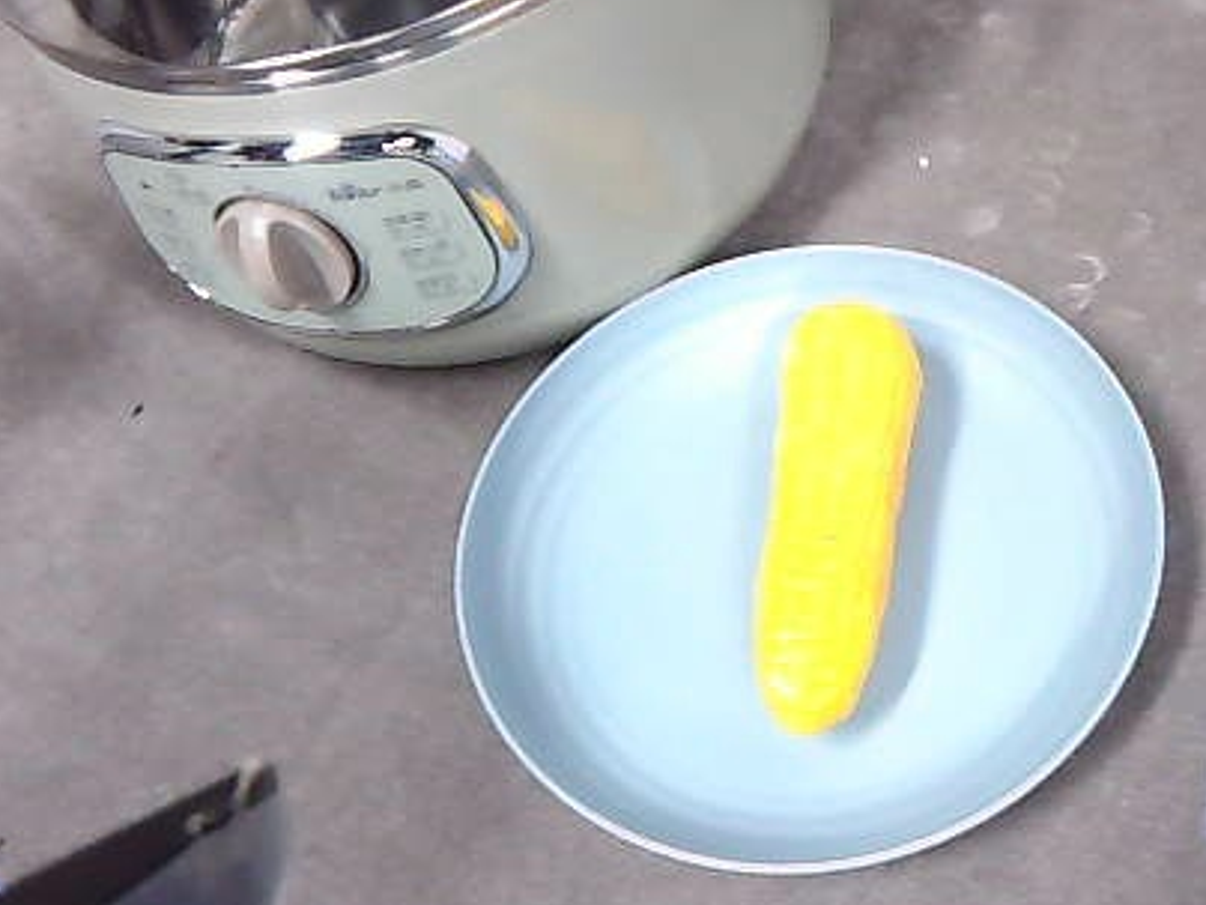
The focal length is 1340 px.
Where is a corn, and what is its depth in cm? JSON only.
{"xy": [837, 515], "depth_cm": 36.0}
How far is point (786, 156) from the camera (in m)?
0.445
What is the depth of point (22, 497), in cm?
46.7
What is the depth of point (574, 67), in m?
0.358
